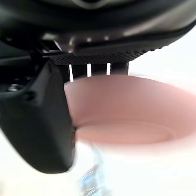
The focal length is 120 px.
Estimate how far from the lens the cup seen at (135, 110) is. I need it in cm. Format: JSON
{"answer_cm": 10}
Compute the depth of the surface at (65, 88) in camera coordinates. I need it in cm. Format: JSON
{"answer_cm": 10}
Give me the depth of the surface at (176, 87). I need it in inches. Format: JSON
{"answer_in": 4}
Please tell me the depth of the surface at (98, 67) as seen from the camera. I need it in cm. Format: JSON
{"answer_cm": 10}
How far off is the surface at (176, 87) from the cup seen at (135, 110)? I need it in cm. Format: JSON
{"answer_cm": 4}
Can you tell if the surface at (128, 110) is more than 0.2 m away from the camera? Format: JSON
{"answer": false}
